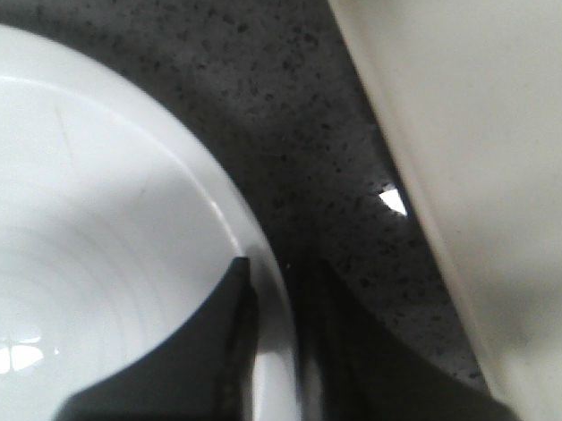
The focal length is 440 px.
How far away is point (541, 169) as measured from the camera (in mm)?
104

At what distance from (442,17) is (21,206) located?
0.125m

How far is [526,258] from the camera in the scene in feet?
0.360

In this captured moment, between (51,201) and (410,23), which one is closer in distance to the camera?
(410,23)

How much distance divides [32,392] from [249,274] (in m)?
0.084

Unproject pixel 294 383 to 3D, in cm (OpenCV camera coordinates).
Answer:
(0.4, 4.8, 12.5)

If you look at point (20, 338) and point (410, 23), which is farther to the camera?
point (20, 338)

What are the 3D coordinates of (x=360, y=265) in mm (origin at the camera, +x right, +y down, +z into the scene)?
(21, 15, 118)

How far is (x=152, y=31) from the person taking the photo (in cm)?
11.3

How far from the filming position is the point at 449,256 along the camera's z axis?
0.371ft

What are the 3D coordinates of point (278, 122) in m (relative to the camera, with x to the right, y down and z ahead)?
(-0.001, -0.023, 0.114)

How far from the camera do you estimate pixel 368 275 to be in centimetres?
11.9

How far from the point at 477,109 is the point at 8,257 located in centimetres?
13.6

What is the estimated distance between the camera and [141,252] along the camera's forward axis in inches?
5.00

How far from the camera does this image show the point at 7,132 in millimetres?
124

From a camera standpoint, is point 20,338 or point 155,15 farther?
point 20,338

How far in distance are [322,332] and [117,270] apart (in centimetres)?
6.7

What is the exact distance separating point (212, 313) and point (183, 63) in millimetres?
65

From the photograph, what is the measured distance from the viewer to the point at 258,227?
120mm

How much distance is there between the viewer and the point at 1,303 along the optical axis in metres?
0.134
